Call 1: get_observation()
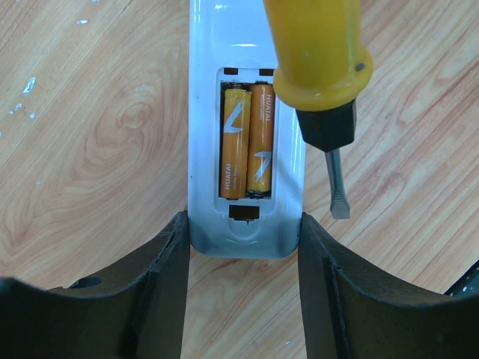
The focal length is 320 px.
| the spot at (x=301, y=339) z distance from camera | 6 in |
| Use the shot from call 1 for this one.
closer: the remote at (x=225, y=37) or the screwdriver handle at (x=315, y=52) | The screwdriver handle |
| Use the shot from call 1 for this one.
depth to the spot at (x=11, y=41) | 6 in |
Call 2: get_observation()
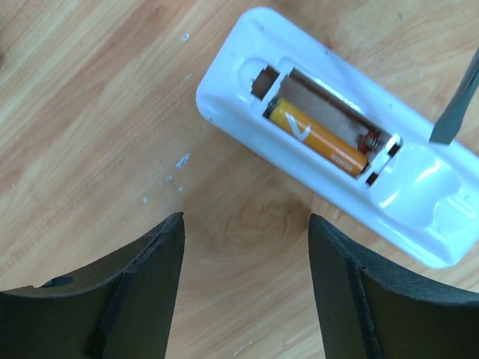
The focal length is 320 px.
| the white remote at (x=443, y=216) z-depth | 5 in |
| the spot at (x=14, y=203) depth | 6 in |
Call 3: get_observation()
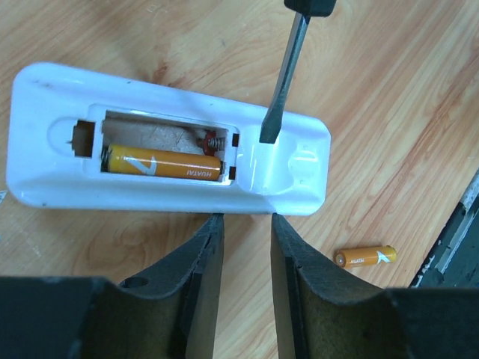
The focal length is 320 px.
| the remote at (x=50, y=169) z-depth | 4 in |
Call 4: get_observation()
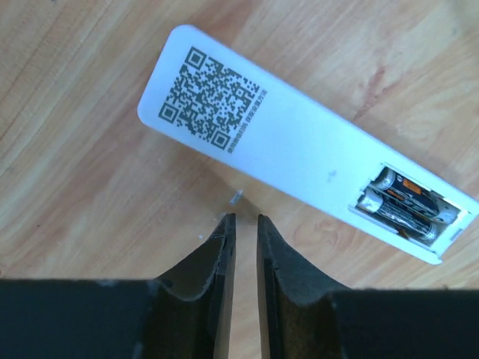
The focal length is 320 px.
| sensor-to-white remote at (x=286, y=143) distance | 5 in |
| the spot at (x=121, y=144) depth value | 5 in |
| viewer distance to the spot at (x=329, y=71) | 5 in |
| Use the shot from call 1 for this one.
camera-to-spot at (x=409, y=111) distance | 6 in |
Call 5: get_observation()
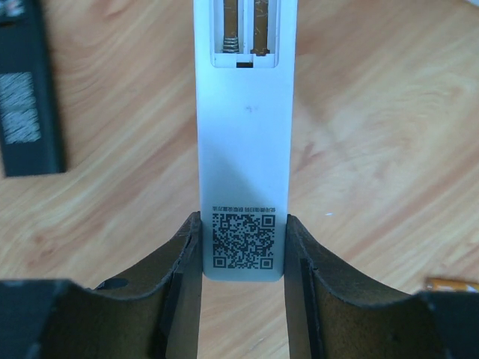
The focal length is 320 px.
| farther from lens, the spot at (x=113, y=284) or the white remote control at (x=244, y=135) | The white remote control at (x=244, y=135) |
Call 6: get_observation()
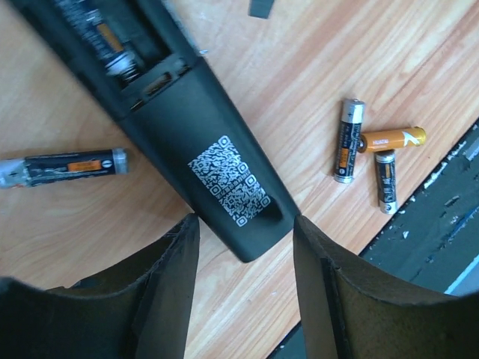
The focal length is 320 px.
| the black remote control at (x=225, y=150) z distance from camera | 5 in |
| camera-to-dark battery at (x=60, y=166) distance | 5 in |
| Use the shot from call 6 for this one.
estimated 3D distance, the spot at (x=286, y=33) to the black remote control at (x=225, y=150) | 2 in |
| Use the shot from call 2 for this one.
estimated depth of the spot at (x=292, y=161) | 5 in |
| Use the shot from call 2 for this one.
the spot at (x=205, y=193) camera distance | 6 in |
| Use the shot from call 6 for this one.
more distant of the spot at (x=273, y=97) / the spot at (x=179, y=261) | The spot at (x=273, y=97) |
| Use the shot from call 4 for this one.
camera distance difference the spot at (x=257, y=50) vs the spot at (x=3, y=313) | 4 in |
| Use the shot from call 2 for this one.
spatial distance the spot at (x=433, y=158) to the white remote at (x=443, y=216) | 1 in |
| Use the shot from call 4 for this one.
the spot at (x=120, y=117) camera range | 5 in |
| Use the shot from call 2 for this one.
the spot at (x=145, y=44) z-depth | 6 in |
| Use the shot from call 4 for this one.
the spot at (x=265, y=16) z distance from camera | 5 in |
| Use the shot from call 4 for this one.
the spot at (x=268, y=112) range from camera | 4 in |
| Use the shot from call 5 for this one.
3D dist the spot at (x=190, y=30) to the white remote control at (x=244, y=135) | 5 in |
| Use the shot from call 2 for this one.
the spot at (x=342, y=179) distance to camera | 5 in |
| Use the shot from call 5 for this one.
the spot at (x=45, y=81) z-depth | 8 in |
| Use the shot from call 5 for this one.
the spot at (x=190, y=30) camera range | 8 in |
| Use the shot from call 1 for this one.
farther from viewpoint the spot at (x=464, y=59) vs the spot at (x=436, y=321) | The spot at (x=464, y=59) |
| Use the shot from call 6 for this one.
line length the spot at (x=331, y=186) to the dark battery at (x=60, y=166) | 5 in |
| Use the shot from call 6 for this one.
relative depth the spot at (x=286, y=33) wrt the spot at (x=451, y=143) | -3 in |
